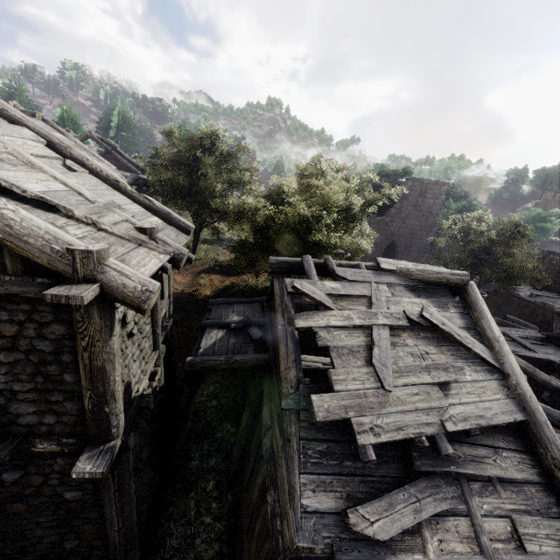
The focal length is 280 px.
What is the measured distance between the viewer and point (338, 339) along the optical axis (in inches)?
204

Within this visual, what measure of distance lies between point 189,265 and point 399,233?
62.7 feet

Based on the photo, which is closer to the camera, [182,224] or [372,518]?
[372,518]

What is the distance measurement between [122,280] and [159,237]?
8.69 feet

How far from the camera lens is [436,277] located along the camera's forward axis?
705cm

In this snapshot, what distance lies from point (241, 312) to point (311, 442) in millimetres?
6826

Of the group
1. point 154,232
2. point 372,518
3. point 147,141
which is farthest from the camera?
point 147,141

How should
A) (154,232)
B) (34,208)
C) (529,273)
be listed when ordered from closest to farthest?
1. (34,208)
2. (154,232)
3. (529,273)

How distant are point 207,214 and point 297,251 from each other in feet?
23.7

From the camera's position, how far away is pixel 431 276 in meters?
7.05

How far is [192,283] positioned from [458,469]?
17.5m

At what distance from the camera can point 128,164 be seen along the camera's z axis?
86.8 ft

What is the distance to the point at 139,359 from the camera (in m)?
6.30

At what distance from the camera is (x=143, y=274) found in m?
4.56

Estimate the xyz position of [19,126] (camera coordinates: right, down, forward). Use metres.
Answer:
(-6.61, -3.90, 7.11)

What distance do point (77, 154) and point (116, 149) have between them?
2737cm

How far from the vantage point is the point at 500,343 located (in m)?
6.14

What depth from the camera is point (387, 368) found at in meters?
5.00

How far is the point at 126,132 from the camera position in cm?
4666

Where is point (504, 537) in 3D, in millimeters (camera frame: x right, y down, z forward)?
(3363, 3861, 4195)

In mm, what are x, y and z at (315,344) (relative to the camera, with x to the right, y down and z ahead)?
(1253, 2274, 9898)

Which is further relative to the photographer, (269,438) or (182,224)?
(182,224)

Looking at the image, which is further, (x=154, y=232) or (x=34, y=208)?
(x=154, y=232)
